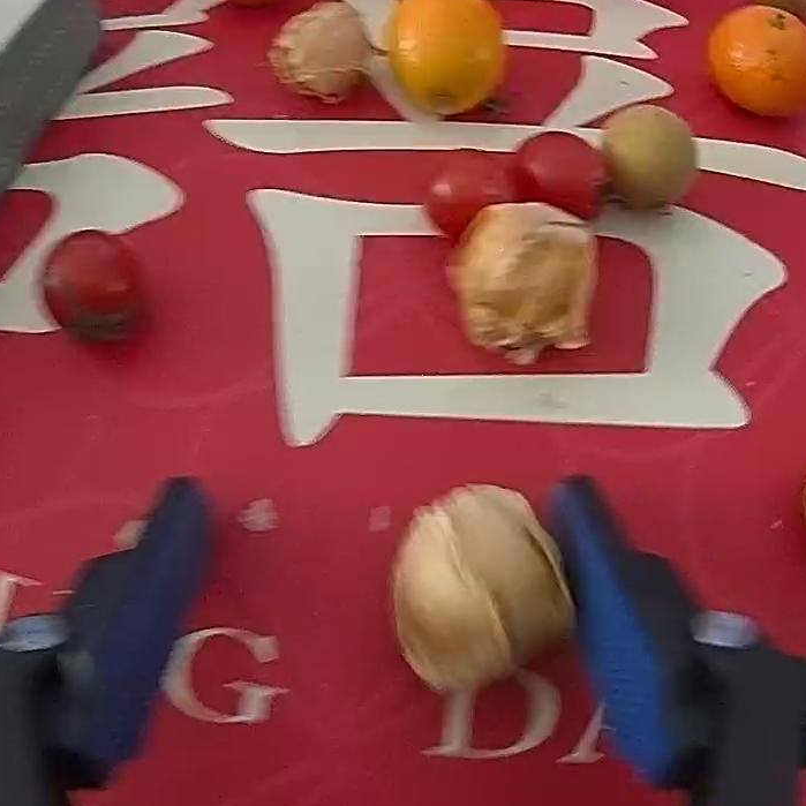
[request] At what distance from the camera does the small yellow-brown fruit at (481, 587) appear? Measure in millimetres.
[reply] roughly 96 mm
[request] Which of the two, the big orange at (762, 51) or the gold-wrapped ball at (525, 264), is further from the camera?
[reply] the big orange
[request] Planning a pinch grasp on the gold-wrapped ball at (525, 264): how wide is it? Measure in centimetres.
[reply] roughly 2.9 cm
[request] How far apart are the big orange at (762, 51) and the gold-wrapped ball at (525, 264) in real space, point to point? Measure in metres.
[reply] roughly 0.119 m
